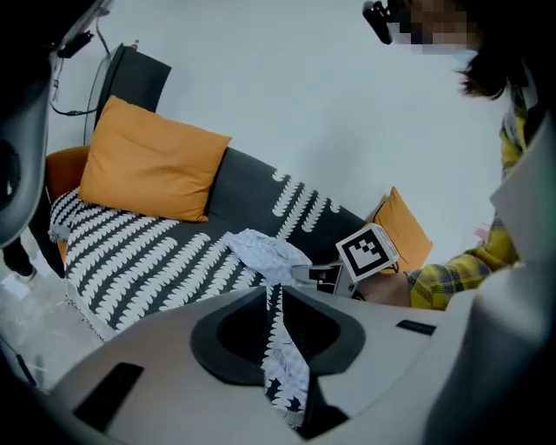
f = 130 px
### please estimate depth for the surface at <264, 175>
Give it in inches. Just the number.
19.8

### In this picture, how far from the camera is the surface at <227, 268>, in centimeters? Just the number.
37.3

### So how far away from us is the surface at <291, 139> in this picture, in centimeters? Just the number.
47.0

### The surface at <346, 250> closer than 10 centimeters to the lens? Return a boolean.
false

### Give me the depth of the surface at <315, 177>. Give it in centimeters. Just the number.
51.3

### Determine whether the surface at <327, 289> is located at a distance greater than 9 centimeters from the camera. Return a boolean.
true

